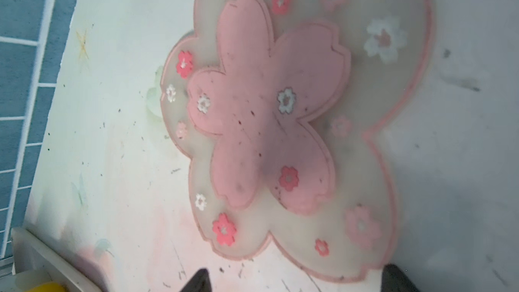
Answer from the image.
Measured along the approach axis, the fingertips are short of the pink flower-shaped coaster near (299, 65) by 4.8 cm.
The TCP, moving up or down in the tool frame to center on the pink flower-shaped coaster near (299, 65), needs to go 6.1 cm up.
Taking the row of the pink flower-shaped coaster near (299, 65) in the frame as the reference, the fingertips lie below it.
